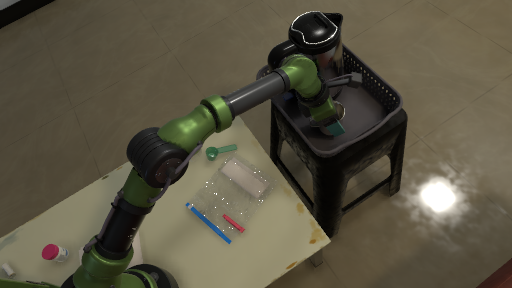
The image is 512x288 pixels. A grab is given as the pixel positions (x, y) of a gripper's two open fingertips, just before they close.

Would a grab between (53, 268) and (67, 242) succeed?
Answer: Yes

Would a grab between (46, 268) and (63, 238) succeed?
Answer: Yes

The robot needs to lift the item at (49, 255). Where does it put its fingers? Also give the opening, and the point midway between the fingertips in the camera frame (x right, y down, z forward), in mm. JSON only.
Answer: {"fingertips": [[51, 265], [62, 242]], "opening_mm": 59, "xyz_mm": [-521, 288, 858]}

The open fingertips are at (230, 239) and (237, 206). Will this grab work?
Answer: No

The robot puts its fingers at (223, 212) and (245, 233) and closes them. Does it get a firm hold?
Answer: Yes

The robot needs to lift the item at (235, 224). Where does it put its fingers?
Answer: [[221, 213], [246, 233]]

